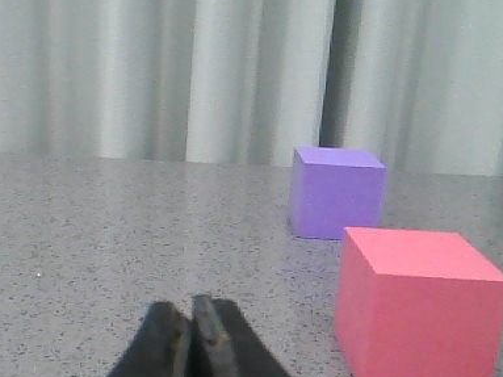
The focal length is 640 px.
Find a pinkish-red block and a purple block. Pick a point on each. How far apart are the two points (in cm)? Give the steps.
Pinkish-red block: at (419, 314), depth ≈ 29.1 cm
Purple block: at (338, 183), depth ≈ 48.6 cm
Gap across the image ≈ 6.4 cm
Depth gap = 48.6 - 29.1 = 19.5 cm
Straight-line distance = √(gap across the image² + depth gap²) = √(6.4² + 19.5²) = 20.5 cm
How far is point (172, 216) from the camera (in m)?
0.530
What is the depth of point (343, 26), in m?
0.705
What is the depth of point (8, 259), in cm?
43.0
